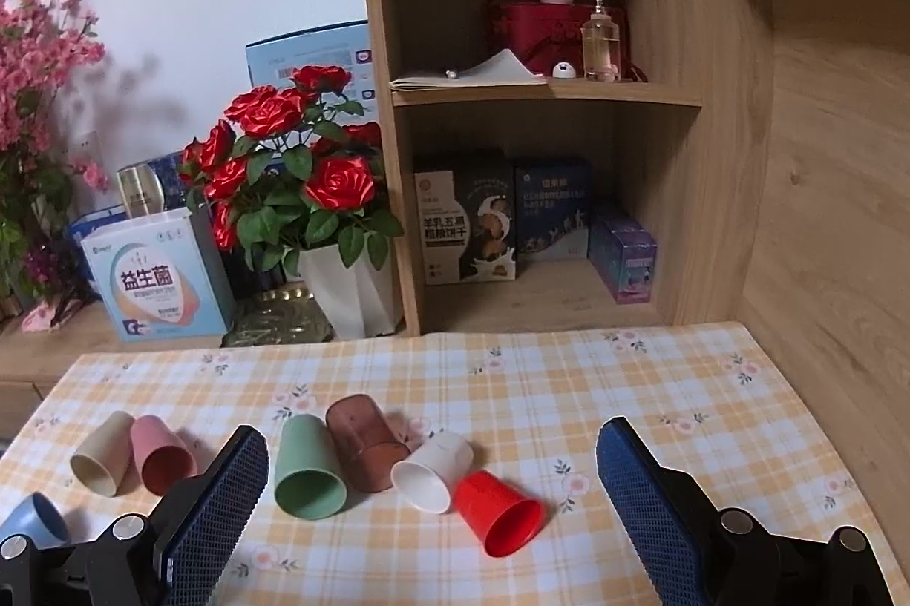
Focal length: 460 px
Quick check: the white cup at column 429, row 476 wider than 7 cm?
no
